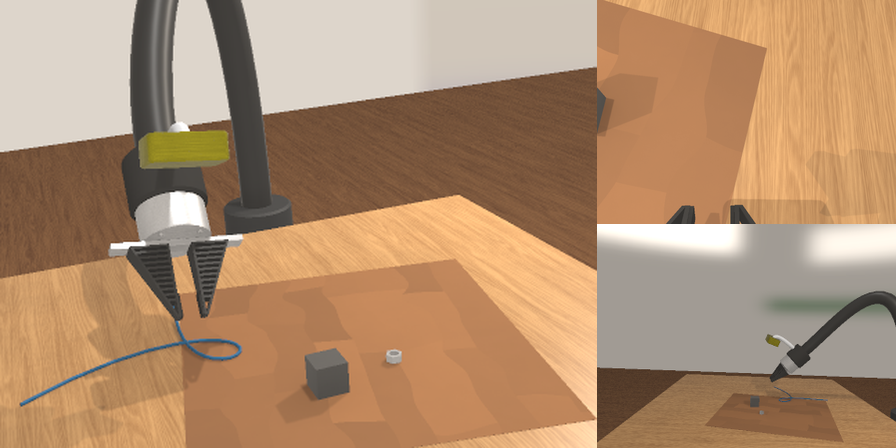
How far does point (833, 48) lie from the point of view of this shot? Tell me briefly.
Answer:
242 mm.
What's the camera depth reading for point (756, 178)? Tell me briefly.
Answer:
Approximately 192 mm.
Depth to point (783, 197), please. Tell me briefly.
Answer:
Approximately 192 mm.
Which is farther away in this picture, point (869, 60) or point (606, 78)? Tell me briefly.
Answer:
I think point (869, 60).
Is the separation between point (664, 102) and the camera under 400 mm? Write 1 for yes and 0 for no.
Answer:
1
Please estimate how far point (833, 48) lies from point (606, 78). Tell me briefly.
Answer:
Just about 195 mm.
